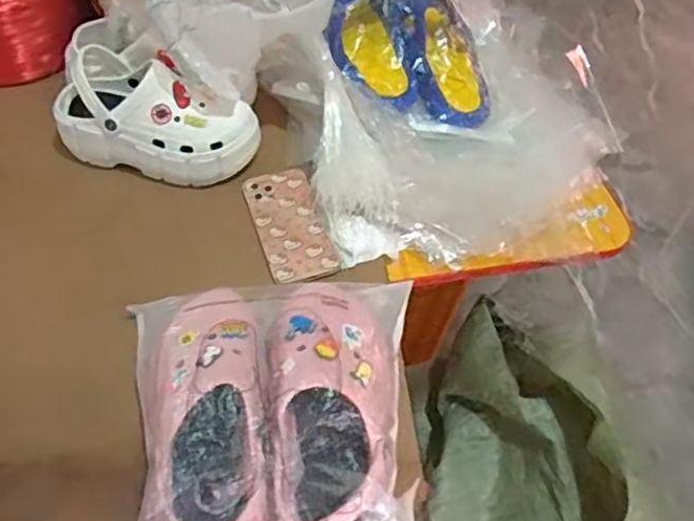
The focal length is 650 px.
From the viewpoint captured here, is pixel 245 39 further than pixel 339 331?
Yes

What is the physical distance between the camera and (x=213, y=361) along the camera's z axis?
1.853ft

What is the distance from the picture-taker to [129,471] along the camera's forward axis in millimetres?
596

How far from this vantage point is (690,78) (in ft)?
6.398

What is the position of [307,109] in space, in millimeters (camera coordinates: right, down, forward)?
(-52, -189, 809)

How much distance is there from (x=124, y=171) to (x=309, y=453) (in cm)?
44.7

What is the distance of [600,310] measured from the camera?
1.514 m

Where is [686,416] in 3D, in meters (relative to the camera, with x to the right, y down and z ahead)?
(0.695, 0.321, 1.383)

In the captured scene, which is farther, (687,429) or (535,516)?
(687,429)

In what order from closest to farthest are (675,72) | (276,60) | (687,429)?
(276,60), (687,429), (675,72)

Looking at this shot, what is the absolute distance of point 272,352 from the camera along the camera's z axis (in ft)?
1.913

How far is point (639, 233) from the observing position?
5.386 ft

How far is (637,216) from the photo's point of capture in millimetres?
1664

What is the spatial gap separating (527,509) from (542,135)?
463 mm

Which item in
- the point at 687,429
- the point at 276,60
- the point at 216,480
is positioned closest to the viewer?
the point at 216,480

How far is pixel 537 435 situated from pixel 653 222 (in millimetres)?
1106

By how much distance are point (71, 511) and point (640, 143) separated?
170.2 cm

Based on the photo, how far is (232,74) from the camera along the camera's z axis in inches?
30.19

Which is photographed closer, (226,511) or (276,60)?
(226,511)

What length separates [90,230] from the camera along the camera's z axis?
0.817 m

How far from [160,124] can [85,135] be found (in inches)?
3.67

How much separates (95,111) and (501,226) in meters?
0.506

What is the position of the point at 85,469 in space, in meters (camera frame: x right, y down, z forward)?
(-0.246, 0.195, 0.595)
